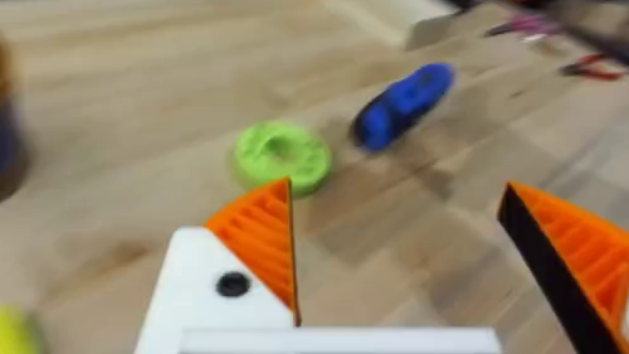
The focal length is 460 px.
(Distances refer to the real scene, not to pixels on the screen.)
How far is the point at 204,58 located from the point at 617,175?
0.53 metres

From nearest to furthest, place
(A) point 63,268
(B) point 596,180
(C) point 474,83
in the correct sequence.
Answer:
(A) point 63,268
(B) point 596,180
(C) point 474,83

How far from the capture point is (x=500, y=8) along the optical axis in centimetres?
93.4

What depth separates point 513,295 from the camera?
1.342 ft

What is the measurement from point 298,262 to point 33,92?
30.1cm

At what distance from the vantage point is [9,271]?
301mm

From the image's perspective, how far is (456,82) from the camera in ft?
2.16

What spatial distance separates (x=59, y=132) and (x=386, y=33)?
48.0cm

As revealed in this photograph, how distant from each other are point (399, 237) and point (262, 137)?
15.6 centimetres

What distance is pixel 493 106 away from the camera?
637 millimetres

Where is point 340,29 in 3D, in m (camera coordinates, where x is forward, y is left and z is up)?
(0.687, -0.038, 0.222)

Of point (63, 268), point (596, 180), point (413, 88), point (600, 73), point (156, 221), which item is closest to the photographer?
point (63, 268)

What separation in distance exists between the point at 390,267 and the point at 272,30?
1.267 ft

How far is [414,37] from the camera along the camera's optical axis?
0.68 meters

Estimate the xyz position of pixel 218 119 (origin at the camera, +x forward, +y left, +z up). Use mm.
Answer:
(466, 99, 60)

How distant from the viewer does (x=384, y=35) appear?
0.69m

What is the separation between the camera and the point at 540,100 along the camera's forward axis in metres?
0.69

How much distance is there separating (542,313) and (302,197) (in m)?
0.23

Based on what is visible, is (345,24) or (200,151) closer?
(200,151)

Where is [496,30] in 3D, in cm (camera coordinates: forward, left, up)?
(83.9, -32.7, 26.4)

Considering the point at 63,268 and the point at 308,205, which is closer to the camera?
the point at 63,268

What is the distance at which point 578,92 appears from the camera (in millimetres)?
739

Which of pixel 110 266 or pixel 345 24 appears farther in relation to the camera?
pixel 345 24
